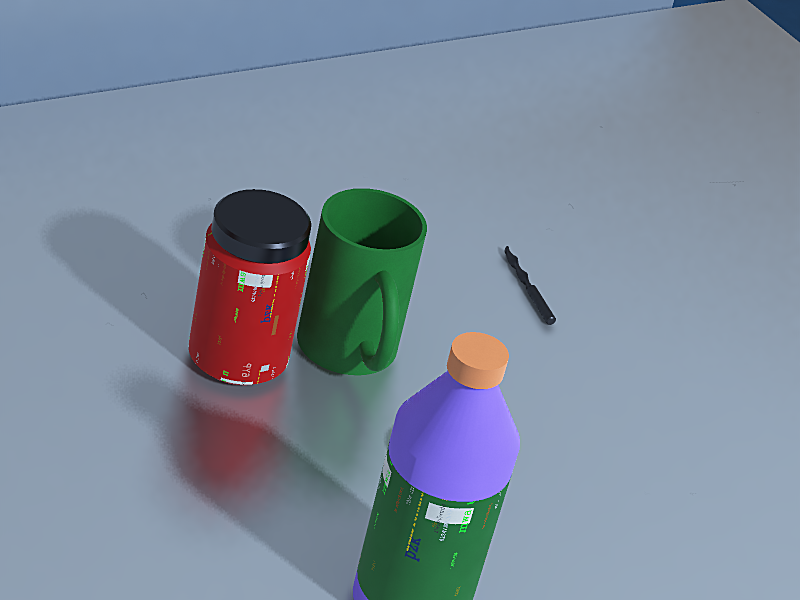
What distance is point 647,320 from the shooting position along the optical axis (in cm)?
134.1

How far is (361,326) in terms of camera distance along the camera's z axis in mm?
1207

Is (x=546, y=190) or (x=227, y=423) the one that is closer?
(x=227, y=423)

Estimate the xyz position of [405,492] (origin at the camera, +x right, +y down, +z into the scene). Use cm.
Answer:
(0.3, 10.2, 100.2)

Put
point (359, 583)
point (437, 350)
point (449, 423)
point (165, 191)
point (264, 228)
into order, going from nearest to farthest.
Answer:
point (449, 423) → point (359, 583) → point (264, 228) → point (437, 350) → point (165, 191)

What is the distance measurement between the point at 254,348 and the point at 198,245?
156mm

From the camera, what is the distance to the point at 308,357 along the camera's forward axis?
1.24 meters

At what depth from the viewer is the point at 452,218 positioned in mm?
1394

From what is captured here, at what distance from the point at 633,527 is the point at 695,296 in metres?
0.26

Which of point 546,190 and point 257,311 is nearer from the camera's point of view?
point 257,311

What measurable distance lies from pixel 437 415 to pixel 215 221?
0.23m

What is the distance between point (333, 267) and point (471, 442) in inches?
9.51

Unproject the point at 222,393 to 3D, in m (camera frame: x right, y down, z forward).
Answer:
(-0.112, 0.059, 1.194)

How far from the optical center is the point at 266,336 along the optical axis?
117.5 centimetres

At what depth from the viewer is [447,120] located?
1.50 m

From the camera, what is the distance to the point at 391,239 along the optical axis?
4.065ft

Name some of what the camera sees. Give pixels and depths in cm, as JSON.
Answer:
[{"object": "mug", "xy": [360, 280], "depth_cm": 118.5}]

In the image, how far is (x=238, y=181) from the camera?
54.31 inches
